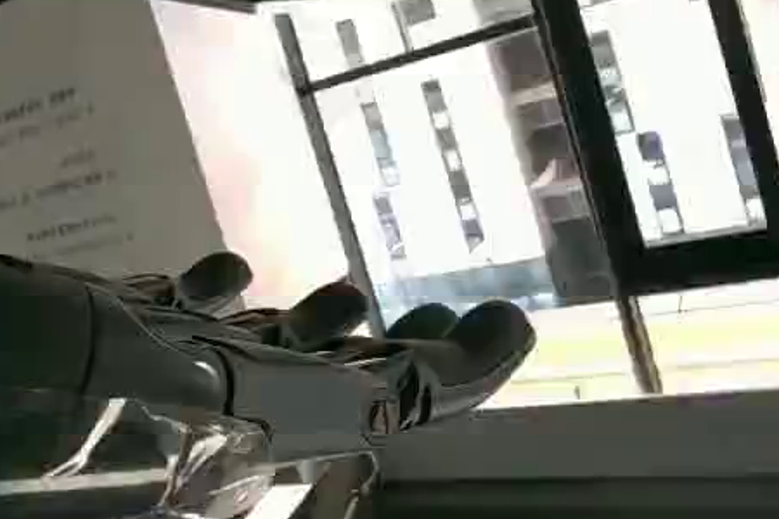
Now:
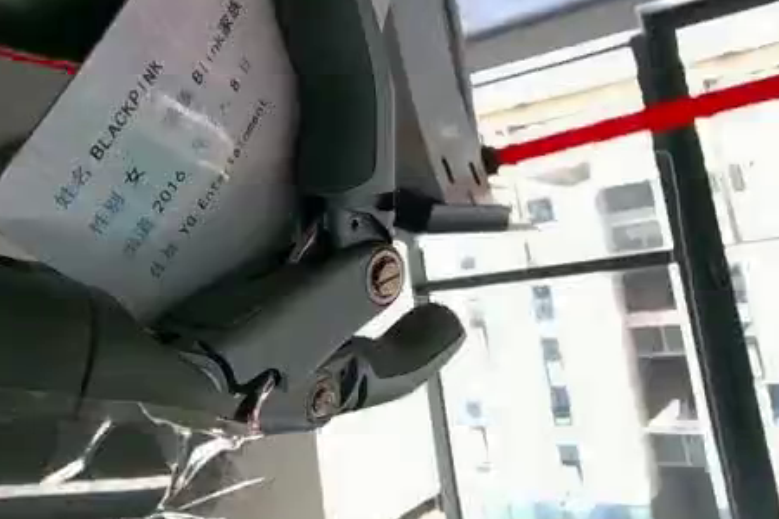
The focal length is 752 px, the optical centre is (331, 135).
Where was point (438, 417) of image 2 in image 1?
[341, 209]
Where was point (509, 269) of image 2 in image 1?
[391, 57]
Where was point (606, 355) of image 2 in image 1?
[494, 130]
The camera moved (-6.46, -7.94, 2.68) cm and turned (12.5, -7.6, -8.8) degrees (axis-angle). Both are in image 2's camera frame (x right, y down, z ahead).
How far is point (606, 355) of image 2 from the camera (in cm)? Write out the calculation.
Match in image 1: (494, 130)
Lens distortion: small
Without the rotation = (494, 130) rotated by (-12.5, 7.6, 8.8) degrees = (594, 334)
Parallax in y = 334 − 355 = -21 px
Pixels from centre = 334 − 135 = 199 px
Depth = (focal length × move down − pixels from centre × move ahead) / parallax = (752 × (-7.94) − 199 × 2.68) / (-21) = (-5970.88 − 533.32) / (-21) = -6504.2 / (-21) = 309.7 cm
